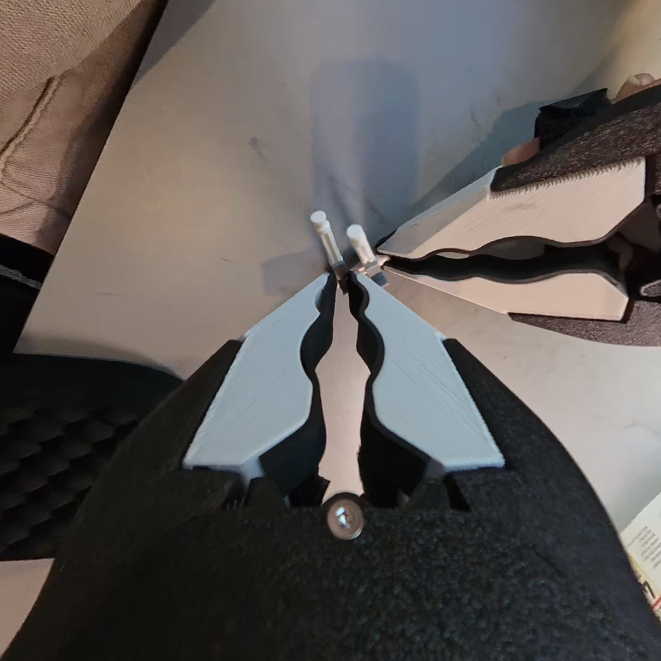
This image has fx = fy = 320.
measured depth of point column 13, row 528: 19.0 cm.
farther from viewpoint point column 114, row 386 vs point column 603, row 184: Point column 114, row 386.
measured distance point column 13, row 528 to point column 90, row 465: 5.8 cm.
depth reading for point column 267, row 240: 16.1 cm.
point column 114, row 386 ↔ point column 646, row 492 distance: 46.0 cm.
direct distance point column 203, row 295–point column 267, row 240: 4.4 cm.
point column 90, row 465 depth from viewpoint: 18.0 cm.
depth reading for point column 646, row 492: 31.4 cm.
